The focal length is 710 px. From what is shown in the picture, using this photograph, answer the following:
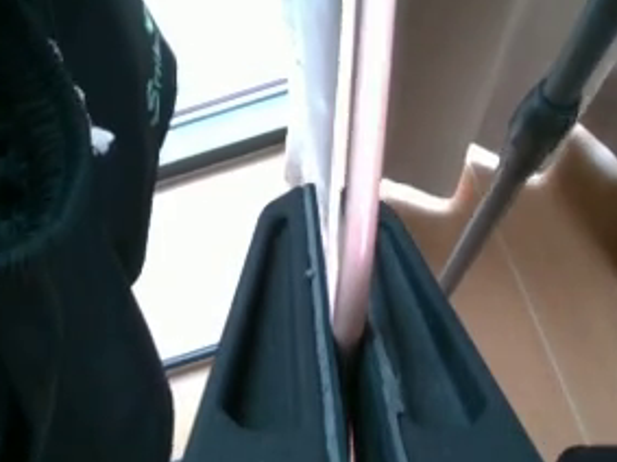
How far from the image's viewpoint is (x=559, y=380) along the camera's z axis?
1164 millimetres

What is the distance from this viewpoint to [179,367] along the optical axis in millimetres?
1198

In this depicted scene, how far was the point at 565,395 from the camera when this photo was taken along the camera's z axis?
45.50 inches

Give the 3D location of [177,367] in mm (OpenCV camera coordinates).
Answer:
(-225, 233, 1196)

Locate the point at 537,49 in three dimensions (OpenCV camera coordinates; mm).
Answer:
(274, -219, 869)

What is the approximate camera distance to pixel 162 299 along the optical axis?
124.8cm

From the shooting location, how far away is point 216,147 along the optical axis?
1309 millimetres

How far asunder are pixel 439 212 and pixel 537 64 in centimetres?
41.0

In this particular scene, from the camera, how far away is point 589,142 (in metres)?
1.311

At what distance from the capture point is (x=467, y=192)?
4.187ft

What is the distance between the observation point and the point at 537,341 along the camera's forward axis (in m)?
1.189

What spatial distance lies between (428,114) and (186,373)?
1.938 feet

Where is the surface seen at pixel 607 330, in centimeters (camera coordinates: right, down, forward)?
(49.3, 16.5, 118.9)

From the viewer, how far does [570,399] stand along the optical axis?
1.153m
